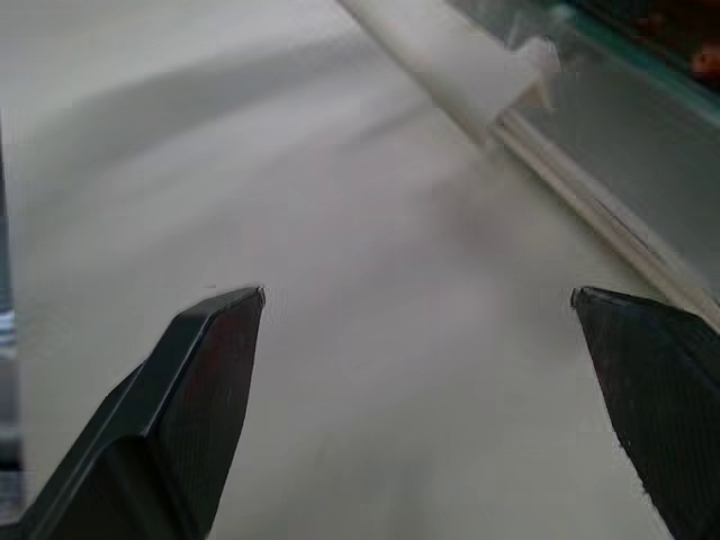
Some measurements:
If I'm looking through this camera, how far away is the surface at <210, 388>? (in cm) 7.0 centimeters
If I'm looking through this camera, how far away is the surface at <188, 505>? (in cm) 6.3 centimeters
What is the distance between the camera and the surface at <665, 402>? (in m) 0.069 meters
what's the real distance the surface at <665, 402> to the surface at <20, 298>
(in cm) 29.3 centimeters
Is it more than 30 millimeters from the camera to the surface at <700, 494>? yes
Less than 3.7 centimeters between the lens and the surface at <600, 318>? no
